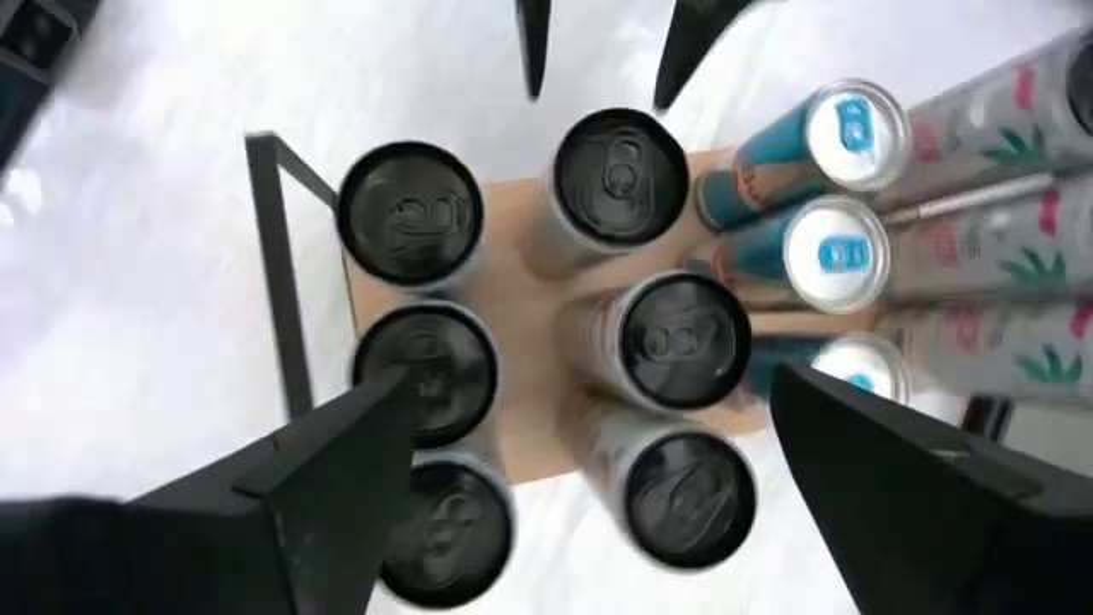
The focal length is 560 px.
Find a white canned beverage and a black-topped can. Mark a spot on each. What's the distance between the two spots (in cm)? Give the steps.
White canned beverage: at (670, 477), depth ≈ 21.6 cm
Black-topped can: at (412, 207), depth ≈ 20.4 cm
Offset across the image ≈ 14.2 cm
Depth offset = 21.6 - 20.4 = 1.2 cm
Distance = sqrt(offset across the image^2 + depth offset^2) = sqrt(14.2^2 + 1.2^2) = 14.3 cm
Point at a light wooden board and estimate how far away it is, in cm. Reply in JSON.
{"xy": [509, 298], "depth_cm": 36.1}
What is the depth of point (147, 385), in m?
0.376
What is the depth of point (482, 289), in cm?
35.9
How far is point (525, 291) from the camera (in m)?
0.362
